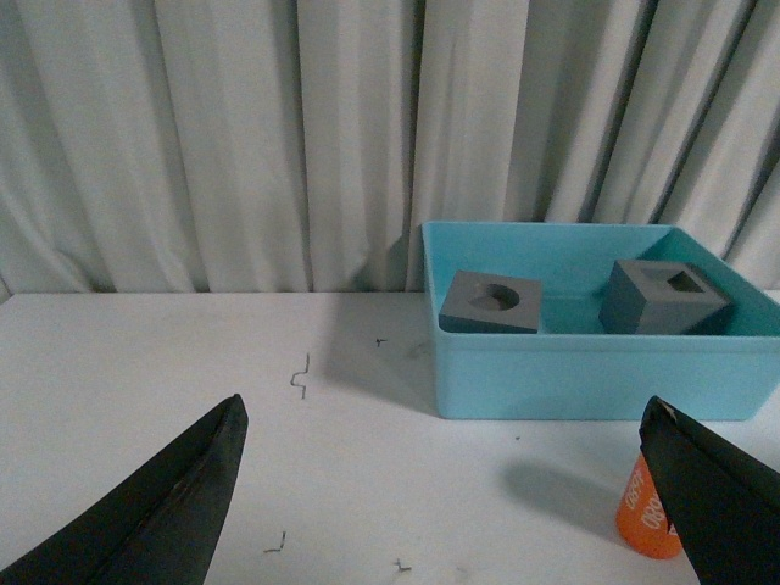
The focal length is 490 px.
What lateral offset do the fingertips have to make up to be aligned with the turquoise plastic bin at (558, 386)? Measure in mm. Just the number. Use signs: + is left. Answer: -140
What depth does the camera see the turquoise plastic bin at? Measure in mm. Just the number. Answer: 426
